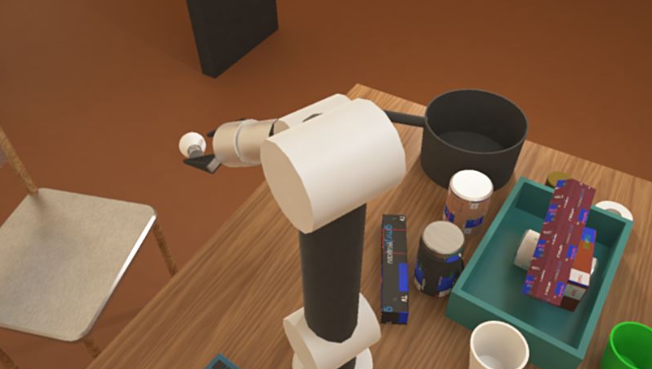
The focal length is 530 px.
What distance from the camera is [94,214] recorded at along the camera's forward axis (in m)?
1.531

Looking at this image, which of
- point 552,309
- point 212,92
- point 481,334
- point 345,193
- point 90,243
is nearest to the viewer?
point 345,193

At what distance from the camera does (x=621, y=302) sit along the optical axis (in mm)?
883

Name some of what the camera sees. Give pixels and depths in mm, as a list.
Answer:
- box [559, 242]: 800 mm
- jar [439, 259]: 821 mm
- cup [634, 352]: 800 mm

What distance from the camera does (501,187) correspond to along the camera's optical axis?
106.9cm

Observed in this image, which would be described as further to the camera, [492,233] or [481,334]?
[492,233]

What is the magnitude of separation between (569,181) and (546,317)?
22.7cm

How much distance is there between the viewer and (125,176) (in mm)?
2291

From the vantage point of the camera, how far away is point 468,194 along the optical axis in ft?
2.990

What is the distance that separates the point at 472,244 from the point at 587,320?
0.777ft

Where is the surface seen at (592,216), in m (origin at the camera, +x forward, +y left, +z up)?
(0.937, -0.471, -0.056)

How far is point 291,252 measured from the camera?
3.181 ft

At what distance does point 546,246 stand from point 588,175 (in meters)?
0.364

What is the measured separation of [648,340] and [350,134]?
0.619 meters

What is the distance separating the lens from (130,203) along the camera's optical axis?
155.7cm

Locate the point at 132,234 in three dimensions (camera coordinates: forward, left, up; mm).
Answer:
(1476, 538, -140)

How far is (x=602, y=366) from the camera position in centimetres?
80.0
